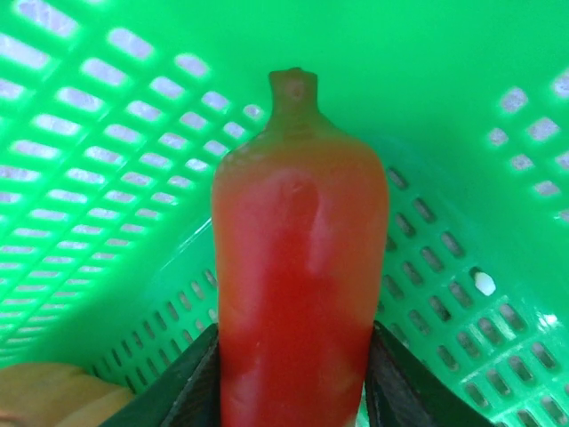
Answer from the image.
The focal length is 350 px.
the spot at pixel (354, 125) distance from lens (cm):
9.2
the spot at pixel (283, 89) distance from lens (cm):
7.3
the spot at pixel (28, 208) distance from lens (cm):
7.7
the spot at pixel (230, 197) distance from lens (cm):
7.0
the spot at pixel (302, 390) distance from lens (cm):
7.6
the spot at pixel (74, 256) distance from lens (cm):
9.9
